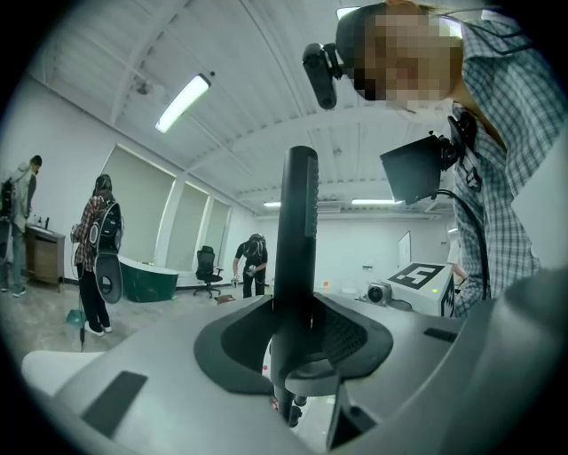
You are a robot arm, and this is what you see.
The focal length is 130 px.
Pick the nearer of pixel (181, 209) and pixel (178, 147).
Pixel (178, 147)
How far off is pixel (296, 137) from whoever took this picture?
1.98 m
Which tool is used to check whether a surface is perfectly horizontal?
A spirit level.
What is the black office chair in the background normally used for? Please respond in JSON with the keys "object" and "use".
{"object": "office chair", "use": "sitting on, typically while working at a desk"}
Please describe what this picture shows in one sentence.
A wide-angle view over a grey and black gripper shows a bright white room in which a person in a checked shirt stands close by on the right, while several other people stand farther away.
Does pixel (174, 280) or the office chair near (207, 267) sit farther from the camera?
The office chair near (207, 267)
How far away does pixel (332, 168) sit from the point where this was shot?
2.61 m
